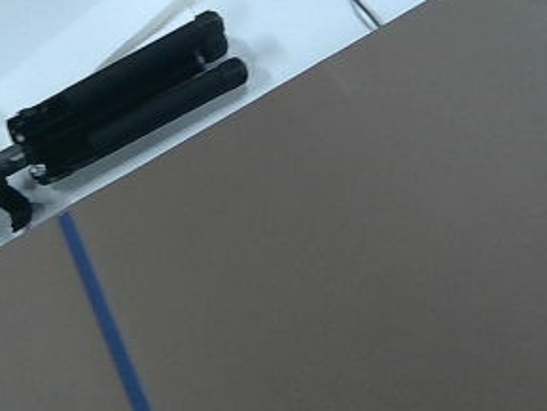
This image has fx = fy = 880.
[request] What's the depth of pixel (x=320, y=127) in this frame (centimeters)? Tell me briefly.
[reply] Depth: 59.5 cm.
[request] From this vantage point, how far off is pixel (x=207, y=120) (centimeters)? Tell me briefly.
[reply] 76.0 cm, roughly.
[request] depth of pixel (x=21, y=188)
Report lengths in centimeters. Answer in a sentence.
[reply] That's 77.1 cm.
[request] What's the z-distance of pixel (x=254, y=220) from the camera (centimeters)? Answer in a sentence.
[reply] Pixel (x=254, y=220) sits about 57.2 cm away.
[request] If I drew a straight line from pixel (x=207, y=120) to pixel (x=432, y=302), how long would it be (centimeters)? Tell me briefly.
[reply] Roughly 31.5 cm in a straight line.
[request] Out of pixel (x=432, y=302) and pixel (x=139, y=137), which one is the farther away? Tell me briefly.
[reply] Farther: pixel (x=139, y=137)
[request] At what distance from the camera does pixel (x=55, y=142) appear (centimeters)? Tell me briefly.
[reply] Estimated at 73.5 cm.
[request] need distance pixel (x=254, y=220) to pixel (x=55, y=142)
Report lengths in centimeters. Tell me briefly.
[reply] Just about 24.4 cm.
